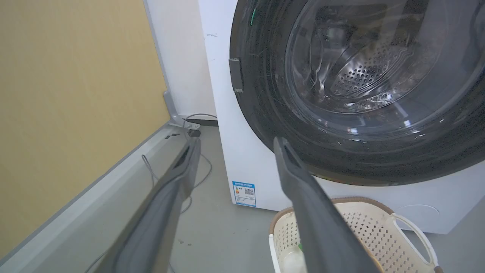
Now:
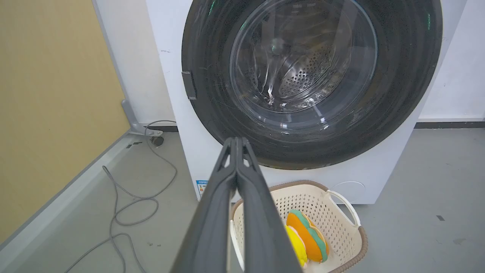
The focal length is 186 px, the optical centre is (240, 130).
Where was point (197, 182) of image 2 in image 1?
[233, 183]
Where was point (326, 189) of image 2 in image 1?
[390, 212]
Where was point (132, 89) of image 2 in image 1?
[173, 81]
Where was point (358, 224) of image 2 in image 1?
[435, 263]
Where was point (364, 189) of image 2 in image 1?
[437, 215]
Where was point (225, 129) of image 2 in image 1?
[270, 128]
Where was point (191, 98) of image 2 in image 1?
[237, 91]
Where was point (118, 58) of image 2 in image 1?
[162, 50]
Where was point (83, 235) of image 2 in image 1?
[119, 222]
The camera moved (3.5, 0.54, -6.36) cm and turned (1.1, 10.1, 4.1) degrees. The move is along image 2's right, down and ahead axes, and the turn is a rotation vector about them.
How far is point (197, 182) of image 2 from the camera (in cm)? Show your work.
In image 1: (233, 183)
Lens distortion: small
Corrected for the turn = (233, 183) rotated by (-1.1, -10.1, -4.1) degrees = (204, 190)
Shift in y = 190 - 182 = 8 px, too small to triangulate
Depth by eye ~ 61.7 cm
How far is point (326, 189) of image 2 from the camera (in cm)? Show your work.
In image 1: (390, 212)
Lens distortion: too large to triangulate
Depth by eye ~ 53.2 cm
